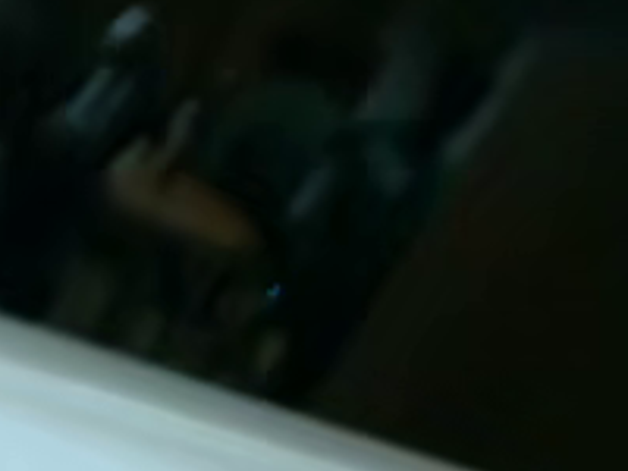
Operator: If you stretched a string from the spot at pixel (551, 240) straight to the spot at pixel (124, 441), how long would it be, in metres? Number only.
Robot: 0.362
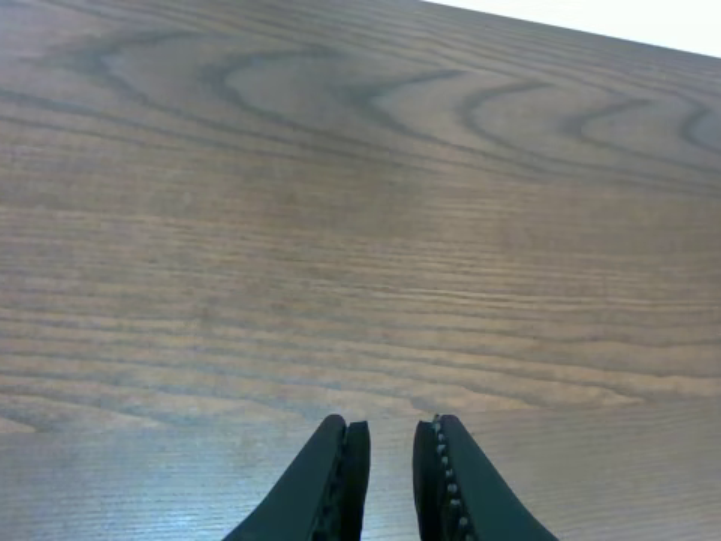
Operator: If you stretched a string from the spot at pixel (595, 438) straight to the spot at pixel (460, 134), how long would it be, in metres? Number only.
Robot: 0.275
